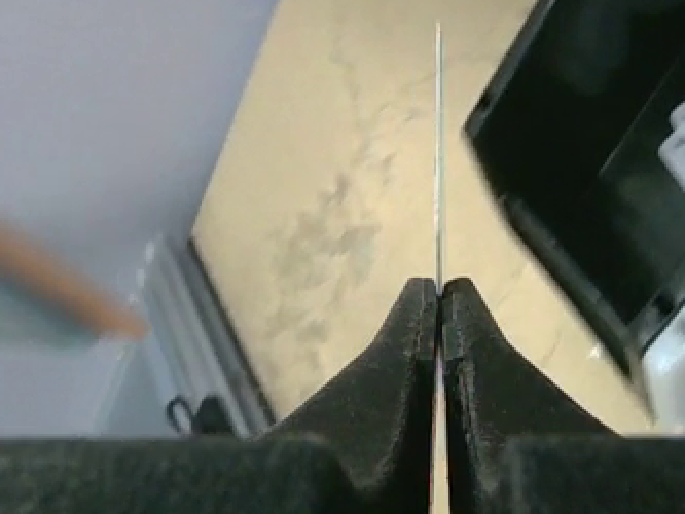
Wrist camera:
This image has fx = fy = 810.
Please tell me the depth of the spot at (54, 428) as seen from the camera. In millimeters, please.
879mm
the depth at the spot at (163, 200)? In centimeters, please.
75.9cm
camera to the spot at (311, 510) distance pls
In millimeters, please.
37mm
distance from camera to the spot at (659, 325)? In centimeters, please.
23.3cm
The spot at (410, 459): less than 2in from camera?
No
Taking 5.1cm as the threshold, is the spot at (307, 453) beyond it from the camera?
No
